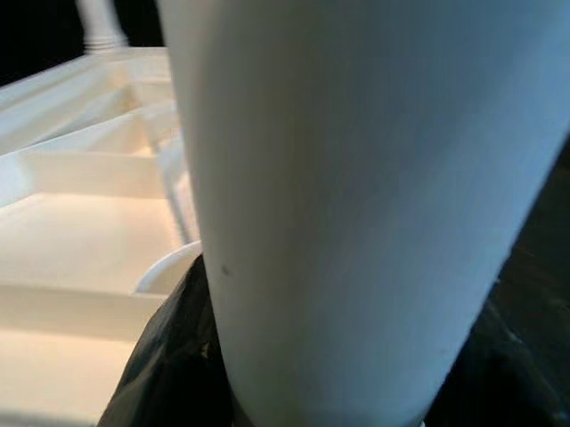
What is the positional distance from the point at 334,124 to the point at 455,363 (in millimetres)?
43

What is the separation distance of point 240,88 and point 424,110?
0.022 meters

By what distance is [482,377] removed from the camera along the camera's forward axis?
0.055 meters

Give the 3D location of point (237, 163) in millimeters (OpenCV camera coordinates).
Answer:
(-7, -6, 49)

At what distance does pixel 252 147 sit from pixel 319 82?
12mm

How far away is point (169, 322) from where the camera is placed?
0.061 metres

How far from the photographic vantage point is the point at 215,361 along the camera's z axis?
6.0 cm

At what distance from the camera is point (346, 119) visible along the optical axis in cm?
4.2

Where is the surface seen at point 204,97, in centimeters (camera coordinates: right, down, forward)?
(-1.1, -1.5, 4.8)

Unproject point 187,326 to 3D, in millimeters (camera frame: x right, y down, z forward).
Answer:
(-17, 20, 60)

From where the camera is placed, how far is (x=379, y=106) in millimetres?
41

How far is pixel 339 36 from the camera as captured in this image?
38mm

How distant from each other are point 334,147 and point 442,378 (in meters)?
0.042

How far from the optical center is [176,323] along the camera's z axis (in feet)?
0.199

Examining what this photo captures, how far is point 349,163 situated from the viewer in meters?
0.045

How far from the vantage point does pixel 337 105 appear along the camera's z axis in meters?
0.042
